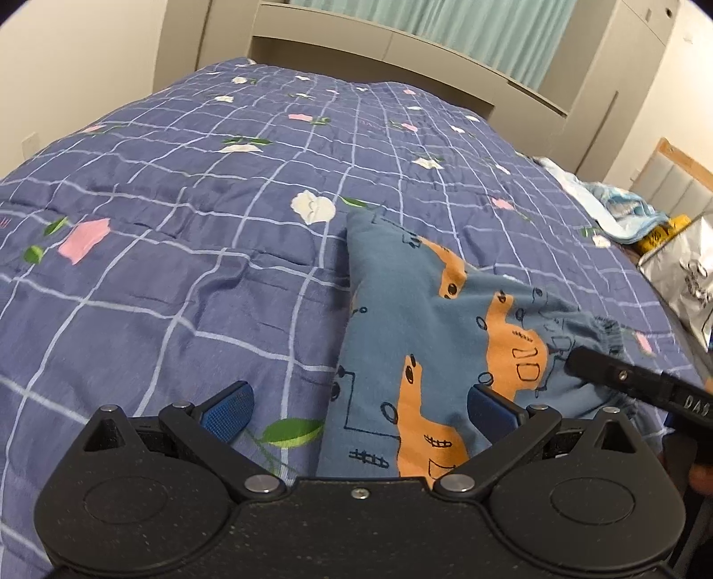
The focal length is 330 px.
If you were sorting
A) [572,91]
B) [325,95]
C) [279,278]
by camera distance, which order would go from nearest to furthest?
[279,278], [325,95], [572,91]

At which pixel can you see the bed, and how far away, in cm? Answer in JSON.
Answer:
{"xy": [178, 276], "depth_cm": 18.8}

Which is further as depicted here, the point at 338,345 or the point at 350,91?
the point at 350,91

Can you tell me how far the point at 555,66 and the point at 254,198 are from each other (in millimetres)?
2571

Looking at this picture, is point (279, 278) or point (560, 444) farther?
point (279, 278)

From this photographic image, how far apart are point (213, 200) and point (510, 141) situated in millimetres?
1996

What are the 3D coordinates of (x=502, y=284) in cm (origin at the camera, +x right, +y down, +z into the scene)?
(9.8, -1.6, 21.7)

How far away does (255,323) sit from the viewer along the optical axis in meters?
0.186

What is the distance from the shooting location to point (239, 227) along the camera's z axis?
0.241 meters

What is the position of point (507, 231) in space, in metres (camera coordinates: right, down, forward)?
(0.175, -0.091, 0.366)

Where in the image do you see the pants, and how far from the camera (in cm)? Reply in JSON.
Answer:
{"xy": [428, 321], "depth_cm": 18.2}

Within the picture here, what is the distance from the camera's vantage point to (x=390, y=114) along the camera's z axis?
0.758 meters

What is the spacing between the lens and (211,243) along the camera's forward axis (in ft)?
0.726

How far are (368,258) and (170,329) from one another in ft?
0.388

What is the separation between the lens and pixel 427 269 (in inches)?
8.12

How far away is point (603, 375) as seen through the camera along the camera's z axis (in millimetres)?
157

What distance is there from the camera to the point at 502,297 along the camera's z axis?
0.209 meters

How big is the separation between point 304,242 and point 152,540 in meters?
0.230

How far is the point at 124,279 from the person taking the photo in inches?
6.71
